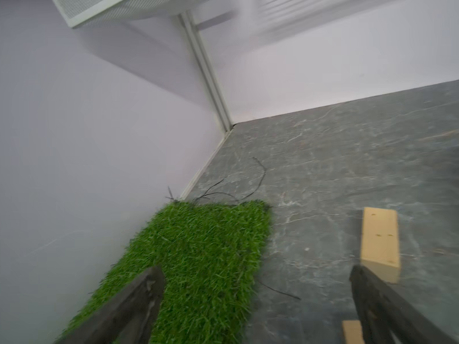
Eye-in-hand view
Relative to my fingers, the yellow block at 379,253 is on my right.
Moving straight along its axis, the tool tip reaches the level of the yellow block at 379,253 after 6.1 cm.
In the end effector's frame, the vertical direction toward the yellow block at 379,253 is down.
